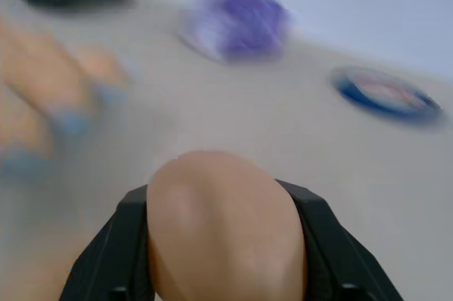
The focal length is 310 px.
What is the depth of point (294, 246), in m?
0.065
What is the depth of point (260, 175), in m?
0.076
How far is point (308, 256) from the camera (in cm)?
6.6
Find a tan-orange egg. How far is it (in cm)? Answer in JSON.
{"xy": [222, 254], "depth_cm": 6.1}
